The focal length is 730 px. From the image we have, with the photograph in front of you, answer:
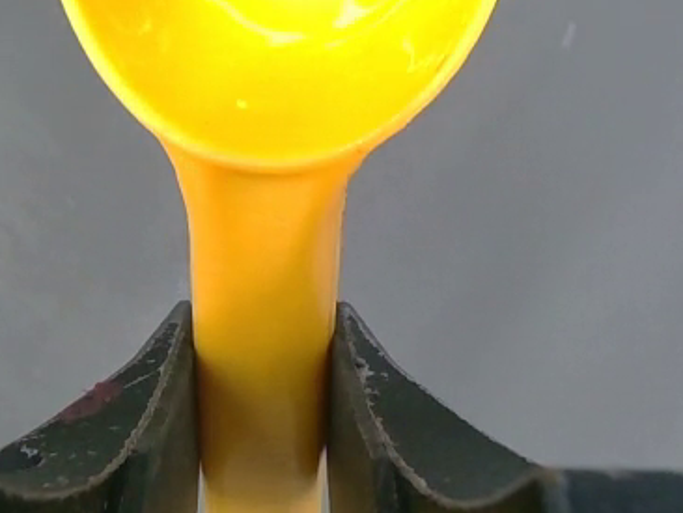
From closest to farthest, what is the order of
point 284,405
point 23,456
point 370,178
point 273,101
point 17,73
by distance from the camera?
1. point 23,456
2. point 273,101
3. point 284,405
4. point 17,73
5. point 370,178

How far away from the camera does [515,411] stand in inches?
14.87

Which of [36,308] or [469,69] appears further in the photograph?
[469,69]

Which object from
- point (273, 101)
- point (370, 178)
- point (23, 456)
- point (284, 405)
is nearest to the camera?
point (23, 456)

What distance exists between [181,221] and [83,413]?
0.796 ft

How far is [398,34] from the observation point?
9.5 centimetres

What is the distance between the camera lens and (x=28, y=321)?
0.306 m

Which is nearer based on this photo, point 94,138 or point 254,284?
point 254,284

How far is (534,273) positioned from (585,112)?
3.40 inches

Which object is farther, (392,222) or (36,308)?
(392,222)

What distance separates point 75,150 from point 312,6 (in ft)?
0.783

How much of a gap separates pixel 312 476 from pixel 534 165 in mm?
279

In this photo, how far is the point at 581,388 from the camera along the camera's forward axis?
1.273 feet

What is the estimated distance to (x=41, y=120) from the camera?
0.993ft

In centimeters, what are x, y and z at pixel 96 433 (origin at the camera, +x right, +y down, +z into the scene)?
(-2.7, 2.0, 8.1)

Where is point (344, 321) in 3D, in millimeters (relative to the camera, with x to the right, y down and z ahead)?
(0, 10, 120)

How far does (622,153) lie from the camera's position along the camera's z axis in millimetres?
387

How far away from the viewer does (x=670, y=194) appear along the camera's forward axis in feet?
1.304

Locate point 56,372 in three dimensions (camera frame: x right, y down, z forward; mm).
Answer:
(-123, 50, 311)

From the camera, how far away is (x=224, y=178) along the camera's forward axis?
98 mm

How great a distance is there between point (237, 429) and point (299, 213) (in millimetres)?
41

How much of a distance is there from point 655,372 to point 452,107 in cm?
17.9

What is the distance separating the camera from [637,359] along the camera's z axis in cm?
39.7
